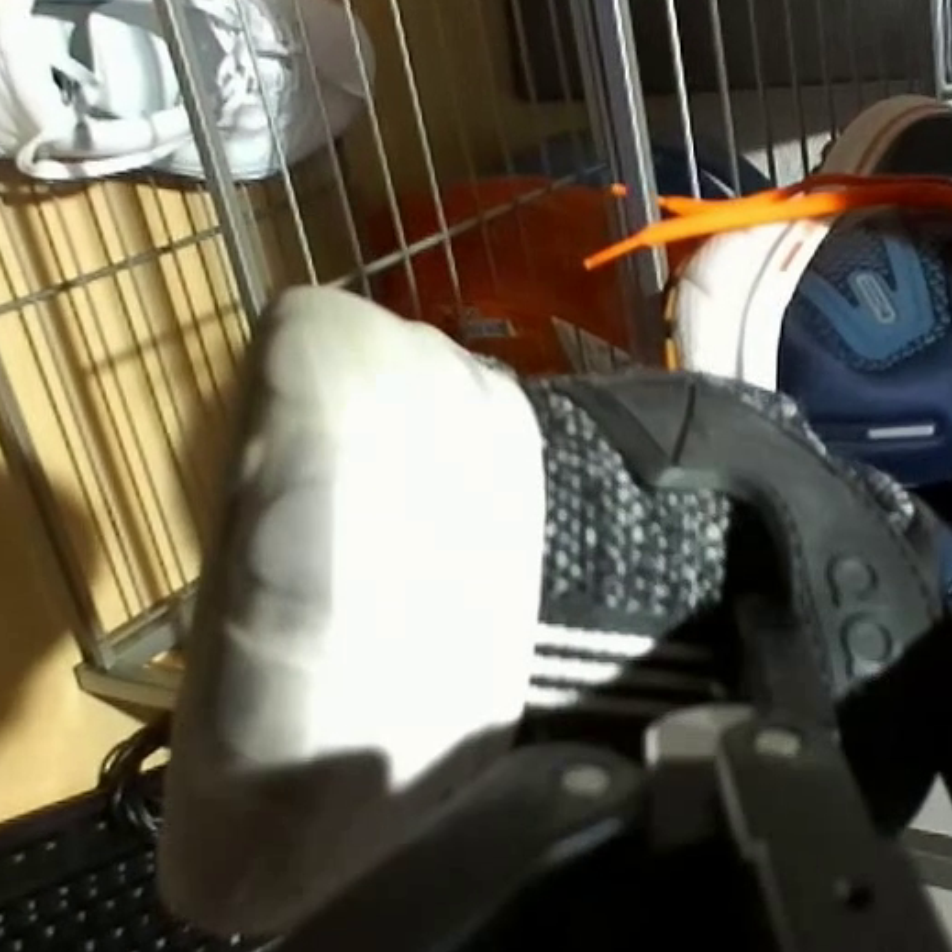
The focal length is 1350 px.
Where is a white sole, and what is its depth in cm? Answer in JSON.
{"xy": [362, 642], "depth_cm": 15.3}
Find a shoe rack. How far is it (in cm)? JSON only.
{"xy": [109, 276], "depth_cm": 75.9}
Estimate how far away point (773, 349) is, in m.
0.428
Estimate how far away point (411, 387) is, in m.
0.158
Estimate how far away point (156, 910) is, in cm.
79.5
